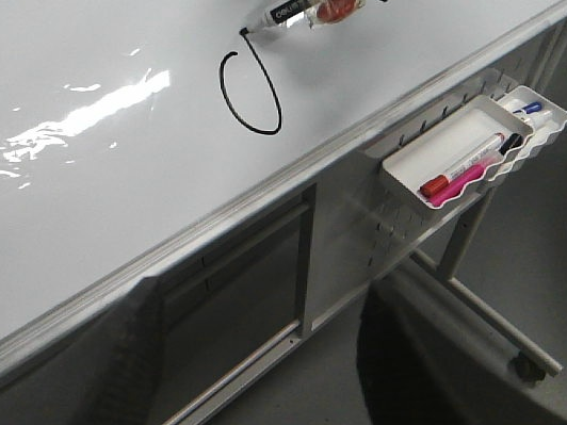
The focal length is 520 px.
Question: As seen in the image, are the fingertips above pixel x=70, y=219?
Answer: No.

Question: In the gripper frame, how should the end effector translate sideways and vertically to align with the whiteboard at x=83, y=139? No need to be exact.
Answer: Move the gripper 0.11 meters left and 0.03 meters down.

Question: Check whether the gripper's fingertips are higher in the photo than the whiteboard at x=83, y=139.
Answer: No.

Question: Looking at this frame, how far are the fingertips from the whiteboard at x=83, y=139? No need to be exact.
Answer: I estimate 0.25 meters.

